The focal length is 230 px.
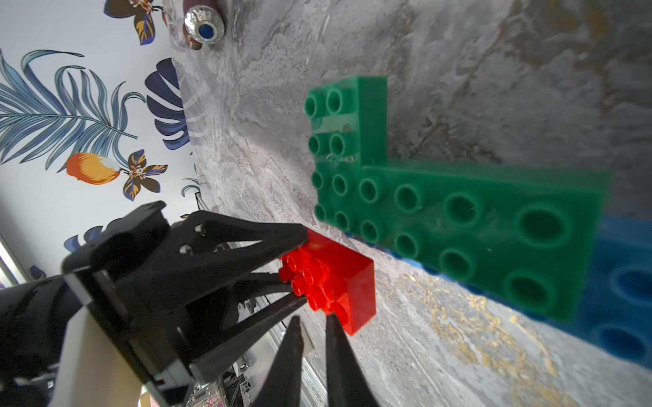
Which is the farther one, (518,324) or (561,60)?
(518,324)

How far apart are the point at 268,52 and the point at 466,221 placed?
195mm

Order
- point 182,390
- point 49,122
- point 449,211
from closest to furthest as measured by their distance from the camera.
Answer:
point 449,211
point 182,390
point 49,122

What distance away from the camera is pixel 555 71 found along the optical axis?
2.82 inches

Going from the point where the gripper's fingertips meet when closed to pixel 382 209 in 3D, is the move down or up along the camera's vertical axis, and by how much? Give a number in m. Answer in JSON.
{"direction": "up", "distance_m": 0.047}

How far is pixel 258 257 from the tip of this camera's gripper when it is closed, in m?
0.05

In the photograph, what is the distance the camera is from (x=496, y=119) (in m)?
0.09

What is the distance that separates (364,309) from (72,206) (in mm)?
739

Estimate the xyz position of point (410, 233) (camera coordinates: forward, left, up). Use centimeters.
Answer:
(7.6, -3.1, -1.1)

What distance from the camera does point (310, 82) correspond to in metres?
0.16

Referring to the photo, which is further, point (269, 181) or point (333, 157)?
point (269, 181)

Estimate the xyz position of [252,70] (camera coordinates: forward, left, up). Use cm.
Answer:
(22.1, 6.2, 11.6)

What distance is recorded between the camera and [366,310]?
111 millimetres

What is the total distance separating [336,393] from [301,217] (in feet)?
0.51

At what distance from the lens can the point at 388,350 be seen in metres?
0.16

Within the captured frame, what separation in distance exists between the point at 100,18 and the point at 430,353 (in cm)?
74.0

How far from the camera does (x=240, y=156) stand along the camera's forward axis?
0.30 meters

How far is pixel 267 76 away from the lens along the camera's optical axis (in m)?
0.20

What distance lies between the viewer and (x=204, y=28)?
23.4 cm

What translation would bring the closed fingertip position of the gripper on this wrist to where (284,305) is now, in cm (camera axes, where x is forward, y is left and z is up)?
(5.2, 2.1, -1.3)

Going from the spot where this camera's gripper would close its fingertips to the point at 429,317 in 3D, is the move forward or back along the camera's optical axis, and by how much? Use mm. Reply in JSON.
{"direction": "forward", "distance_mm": 34}

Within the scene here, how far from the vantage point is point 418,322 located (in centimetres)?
13.5

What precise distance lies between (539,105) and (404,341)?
13.7 centimetres

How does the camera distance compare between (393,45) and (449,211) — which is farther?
(393,45)

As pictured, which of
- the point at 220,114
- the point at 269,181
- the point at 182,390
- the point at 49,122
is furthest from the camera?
the point at 49,122

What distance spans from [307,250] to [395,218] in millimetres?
58

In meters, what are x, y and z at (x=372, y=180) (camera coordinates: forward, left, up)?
(0.084, -0.020, 0.007)
